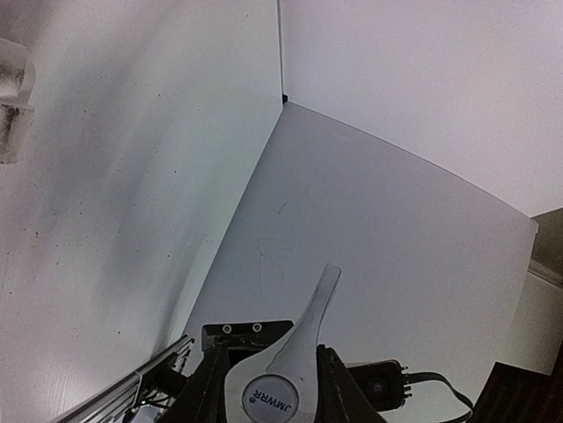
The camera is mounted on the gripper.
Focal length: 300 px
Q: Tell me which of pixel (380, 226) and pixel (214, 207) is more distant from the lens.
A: Pixel (380, 226)
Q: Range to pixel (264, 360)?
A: Around 3 inches
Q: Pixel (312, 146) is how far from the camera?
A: Around 33 inches
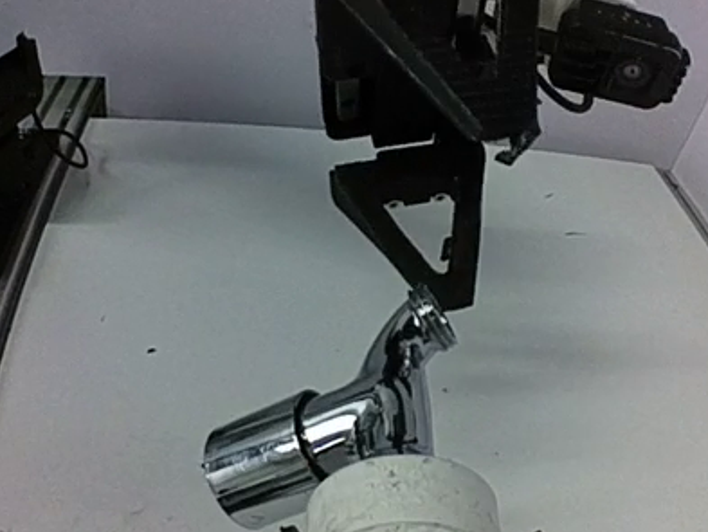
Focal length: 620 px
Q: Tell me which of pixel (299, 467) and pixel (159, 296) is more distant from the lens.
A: Pixel (159, 296)
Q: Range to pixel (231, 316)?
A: Around 19 inches
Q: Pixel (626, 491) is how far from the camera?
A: Around 16 inches
